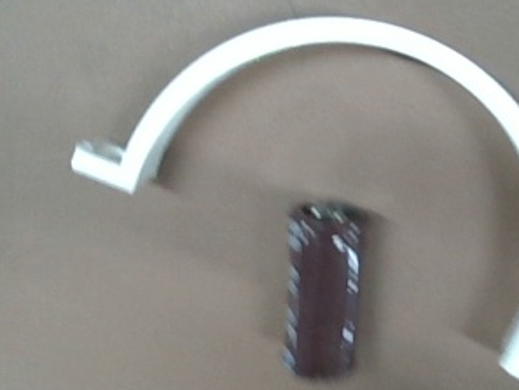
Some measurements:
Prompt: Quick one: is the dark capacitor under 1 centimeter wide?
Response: no

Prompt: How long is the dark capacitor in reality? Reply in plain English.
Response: It's 6.6 centimeters long.

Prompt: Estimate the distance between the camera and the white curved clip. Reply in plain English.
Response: Around 21.7 centimeters.

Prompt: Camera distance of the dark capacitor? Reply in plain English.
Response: 24.2 centimeters or so.

